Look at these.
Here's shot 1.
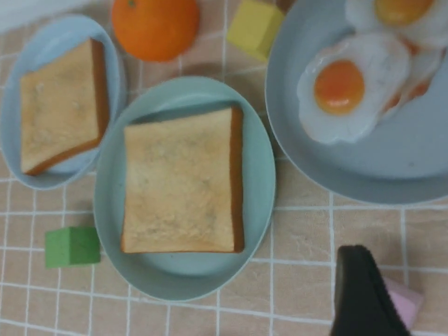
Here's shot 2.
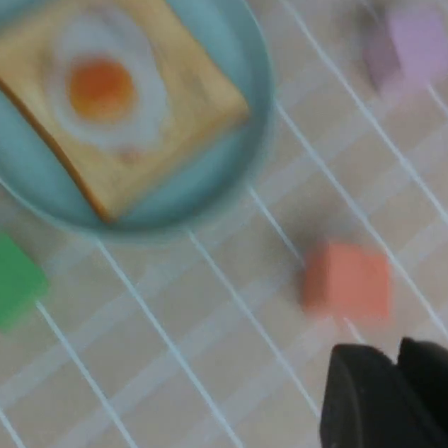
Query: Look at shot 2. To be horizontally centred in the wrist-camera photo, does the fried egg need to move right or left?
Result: right
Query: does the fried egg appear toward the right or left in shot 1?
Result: right
